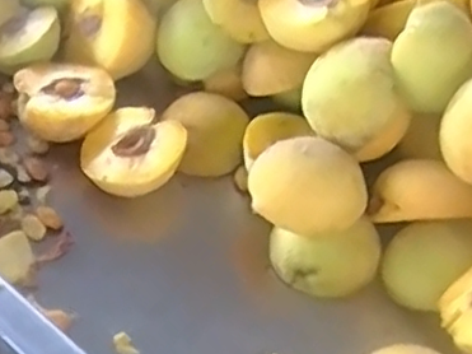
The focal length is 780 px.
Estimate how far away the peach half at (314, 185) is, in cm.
45.2
